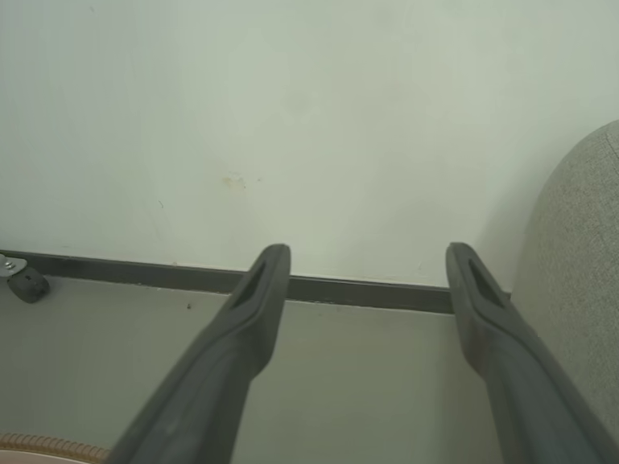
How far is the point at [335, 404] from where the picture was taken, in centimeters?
Approx. 47.5 cm.
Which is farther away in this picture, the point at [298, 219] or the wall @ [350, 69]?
The point at [298, 219].
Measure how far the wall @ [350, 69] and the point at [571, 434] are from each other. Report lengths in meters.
Approx. 0.398 m.
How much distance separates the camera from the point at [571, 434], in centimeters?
Approx. 5.6 cm.
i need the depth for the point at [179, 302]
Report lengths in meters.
Approx. 0.680 m.
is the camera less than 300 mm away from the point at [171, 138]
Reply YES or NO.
NO.
